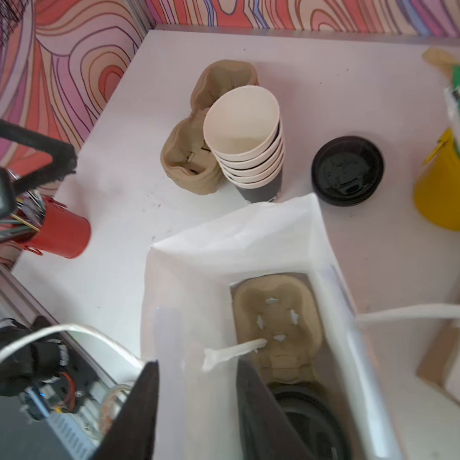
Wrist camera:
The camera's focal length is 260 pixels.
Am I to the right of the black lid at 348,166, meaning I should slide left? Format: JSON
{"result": false}
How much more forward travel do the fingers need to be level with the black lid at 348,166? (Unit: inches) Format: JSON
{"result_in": 12.8}
